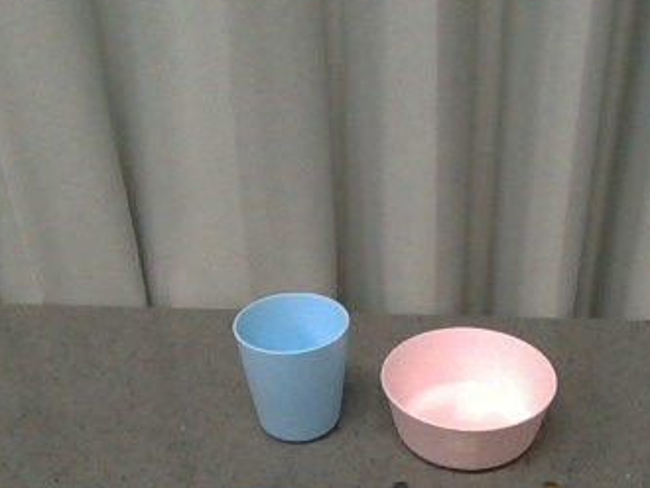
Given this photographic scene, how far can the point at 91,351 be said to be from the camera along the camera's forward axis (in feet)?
2.204

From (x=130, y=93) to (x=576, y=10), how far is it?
0.352 meters

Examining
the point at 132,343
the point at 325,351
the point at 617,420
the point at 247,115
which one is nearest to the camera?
the point at 325,351

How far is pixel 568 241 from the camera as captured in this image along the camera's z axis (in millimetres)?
660

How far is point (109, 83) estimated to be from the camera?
0.663m

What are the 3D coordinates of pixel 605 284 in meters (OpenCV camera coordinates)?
(0.256, 0.036, 0.696)

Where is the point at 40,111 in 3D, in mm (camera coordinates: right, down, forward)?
(-222, -103, 649)

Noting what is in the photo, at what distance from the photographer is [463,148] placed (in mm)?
654

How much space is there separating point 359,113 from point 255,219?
12.3 cm

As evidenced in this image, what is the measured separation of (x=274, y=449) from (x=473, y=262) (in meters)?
0.270

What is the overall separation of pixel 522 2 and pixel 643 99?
0.412 ft

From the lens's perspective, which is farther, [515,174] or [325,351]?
[515,174]

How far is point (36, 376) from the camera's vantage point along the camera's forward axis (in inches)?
25.18

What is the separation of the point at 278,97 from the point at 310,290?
0.175 m

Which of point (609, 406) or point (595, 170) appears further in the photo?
point (595, 170)

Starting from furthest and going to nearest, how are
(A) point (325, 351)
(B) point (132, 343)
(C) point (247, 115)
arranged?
(B) point (132, 343) > (C) point (247, 115) > (A) point (325, 351)

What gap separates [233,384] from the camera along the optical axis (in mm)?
614

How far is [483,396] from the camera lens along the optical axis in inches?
22.50

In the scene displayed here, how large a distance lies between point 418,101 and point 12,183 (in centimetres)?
34.0

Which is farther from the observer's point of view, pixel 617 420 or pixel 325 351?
pixel 617 420

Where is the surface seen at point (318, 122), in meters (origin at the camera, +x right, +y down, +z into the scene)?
(-0.004, -0.096, 0.646)

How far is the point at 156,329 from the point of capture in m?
0.697

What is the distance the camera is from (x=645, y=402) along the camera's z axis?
22.14 inches
